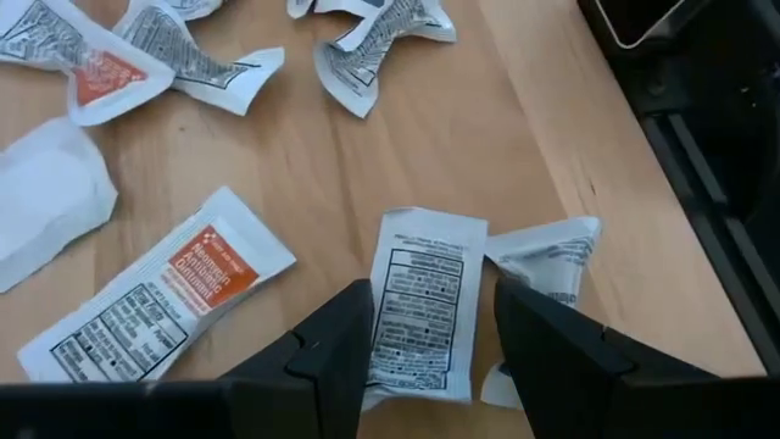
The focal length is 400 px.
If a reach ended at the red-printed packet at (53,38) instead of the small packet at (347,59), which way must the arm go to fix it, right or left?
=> Right
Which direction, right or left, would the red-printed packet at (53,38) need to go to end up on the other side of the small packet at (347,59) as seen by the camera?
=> Right
